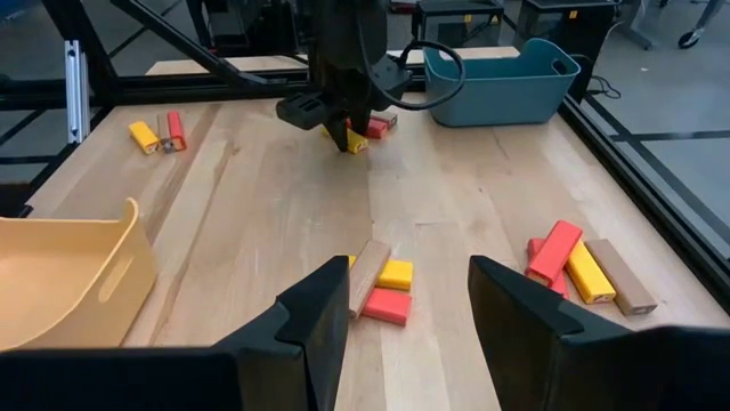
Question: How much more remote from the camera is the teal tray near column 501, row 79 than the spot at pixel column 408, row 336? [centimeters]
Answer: Close to 17.3 centimetres.

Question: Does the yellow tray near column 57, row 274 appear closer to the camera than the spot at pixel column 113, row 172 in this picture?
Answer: yes

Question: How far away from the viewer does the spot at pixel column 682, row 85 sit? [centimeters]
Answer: 243.0 centimetres.

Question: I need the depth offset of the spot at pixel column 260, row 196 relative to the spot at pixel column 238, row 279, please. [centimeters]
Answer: The spot at pixel column 260, row 196 is 8.6 centimetres farther back.

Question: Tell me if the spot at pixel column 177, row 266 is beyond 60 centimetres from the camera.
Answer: no

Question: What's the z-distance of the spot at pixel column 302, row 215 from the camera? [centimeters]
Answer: Around 41.9 centimetres.

